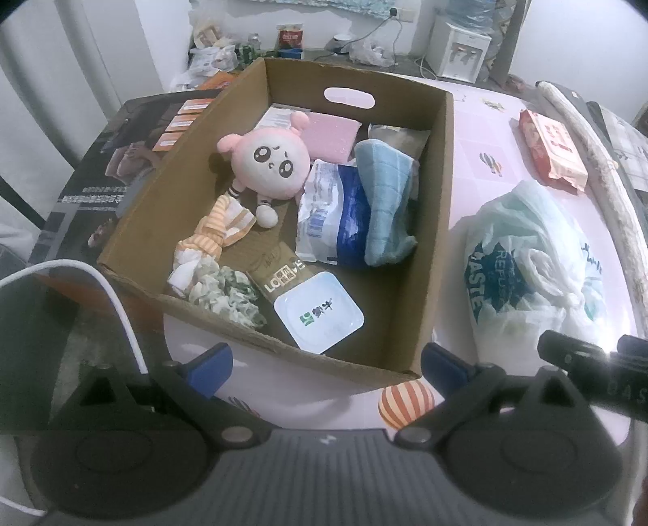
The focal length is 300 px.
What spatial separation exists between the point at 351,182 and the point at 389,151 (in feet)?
0.186

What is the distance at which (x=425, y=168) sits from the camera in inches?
13.93

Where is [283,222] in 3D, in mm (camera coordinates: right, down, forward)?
(-54, -68, 370)

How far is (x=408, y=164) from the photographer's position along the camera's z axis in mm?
319

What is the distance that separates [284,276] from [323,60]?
1.645m

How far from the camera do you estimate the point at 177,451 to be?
1.97 inches

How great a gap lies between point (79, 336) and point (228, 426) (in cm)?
103.7

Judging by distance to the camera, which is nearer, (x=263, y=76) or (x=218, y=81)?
(x=263, y=76)

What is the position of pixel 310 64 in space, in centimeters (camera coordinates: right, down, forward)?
(-2.5, -31.2, 36.2)

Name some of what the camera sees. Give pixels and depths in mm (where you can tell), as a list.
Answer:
- knotted white plastic bag (526, 259): 249 mm
- dark printed board (118, 161): 500 mm
- green-white scrunchie (227, 295): 298 mm
- striped orange cloth (218, 230): 316 mm
- white square packet (318, 309): 263 mm
- white cable (113, 295)

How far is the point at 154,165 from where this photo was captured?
1.604ft

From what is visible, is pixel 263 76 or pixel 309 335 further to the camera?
pixel 263 76

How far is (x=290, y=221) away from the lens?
37.2 centimetres

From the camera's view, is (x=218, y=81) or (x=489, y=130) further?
(x=218, y=81)

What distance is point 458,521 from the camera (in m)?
0.033

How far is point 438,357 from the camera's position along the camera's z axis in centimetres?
12.1

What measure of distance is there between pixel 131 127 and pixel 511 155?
827 millimetres

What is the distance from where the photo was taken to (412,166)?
0.326 metres
